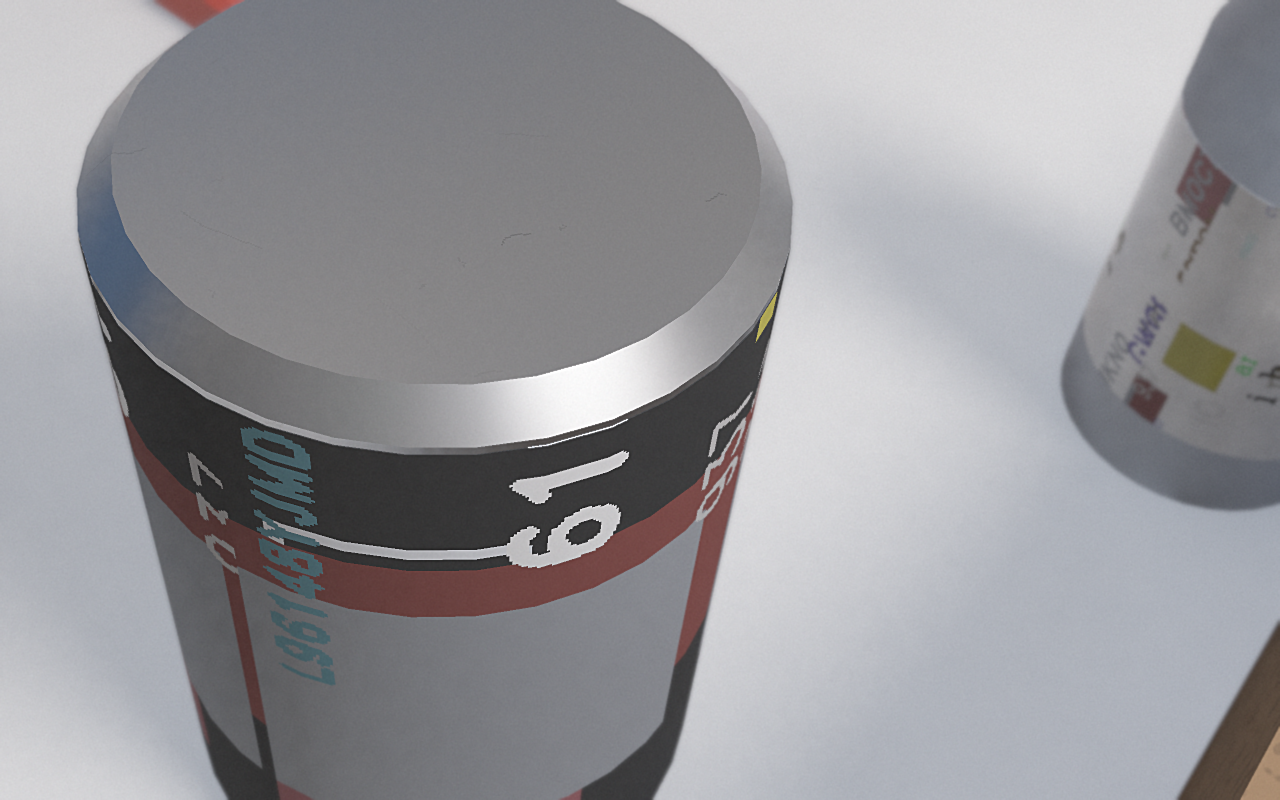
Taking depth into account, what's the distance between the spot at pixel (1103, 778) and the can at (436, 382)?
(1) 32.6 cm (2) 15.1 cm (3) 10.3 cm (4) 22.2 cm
(2)
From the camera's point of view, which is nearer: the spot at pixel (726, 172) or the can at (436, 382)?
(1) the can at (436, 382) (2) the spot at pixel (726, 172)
(1)
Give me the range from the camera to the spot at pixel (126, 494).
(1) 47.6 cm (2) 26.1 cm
(2)
